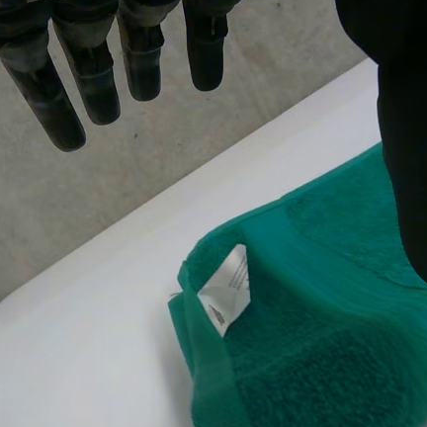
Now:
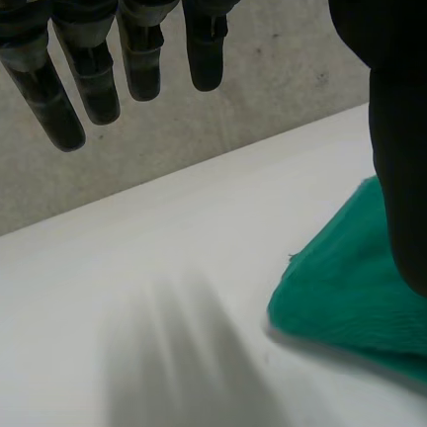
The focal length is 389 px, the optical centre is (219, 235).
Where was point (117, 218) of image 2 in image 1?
[174, 212]
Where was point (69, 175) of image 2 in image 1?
[112, 183]
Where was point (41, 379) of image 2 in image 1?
[158, 386]
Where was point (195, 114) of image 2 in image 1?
[226, 89]
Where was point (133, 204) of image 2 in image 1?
[187, 194]
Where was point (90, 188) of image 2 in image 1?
[135, 192]
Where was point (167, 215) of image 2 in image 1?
[230, 193]
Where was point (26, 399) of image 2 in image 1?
[150, 412]
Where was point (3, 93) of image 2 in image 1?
[29, 112]
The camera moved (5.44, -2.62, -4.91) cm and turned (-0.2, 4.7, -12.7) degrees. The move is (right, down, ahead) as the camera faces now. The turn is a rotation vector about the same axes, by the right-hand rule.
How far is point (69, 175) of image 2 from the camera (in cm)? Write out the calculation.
Same point in image 1: (112, 183)
Lens distortion: small
Without the rotation = (112, 183) rotated by (0.2, -4.7, 12.7) degrees = (92, 154)
Disparity in x = 92 − 69 = 23 px
Pixels from centre = 92 − 219 = -127 px
Depth = (focal length × move right − pixels from centre × move ahead) ÷ disparity = (389 × 5.44 − (-127) × (-4.91)) ÷ 23 = (2116.16 − 623.57) ÷ 23 = 1492.59 ÷ 23 = 64.9 cm
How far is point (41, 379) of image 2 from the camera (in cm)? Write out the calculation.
Same point in image 1: (158, 386)
Lens distortion: small
Without the rotation = (158, 386) rotated by (0.2, -4.7, 12.7) degrees = (93, 366)
Disparity in x = 93 − 41 = 52 px
Pixels from centre = 93 − 219 = -126 px
Depth = (focal length × move right − pixels from centre × move ahead) ÷ disparity = (389 × 5.44 − (-126) × (-4.91)) ÷ 52 = (2116.16 − 618.66) ÷ 52 = 1497.5 ÷ 52 = 28.8 cm
